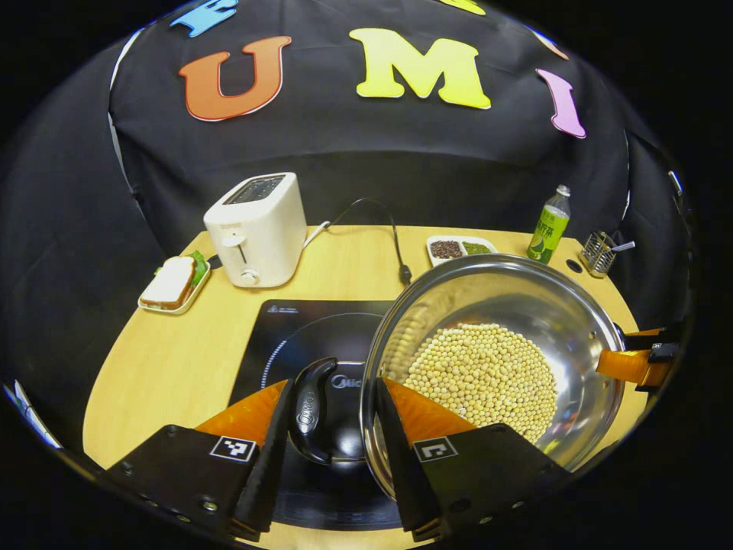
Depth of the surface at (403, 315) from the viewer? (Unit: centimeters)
About 16.6cm
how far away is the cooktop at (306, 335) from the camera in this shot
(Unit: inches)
About 10.6in
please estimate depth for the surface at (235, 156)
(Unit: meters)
About 0.472m
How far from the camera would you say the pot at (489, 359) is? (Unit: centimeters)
About 20.1cm
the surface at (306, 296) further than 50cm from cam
No
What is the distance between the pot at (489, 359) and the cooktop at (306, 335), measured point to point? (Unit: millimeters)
About 202mm
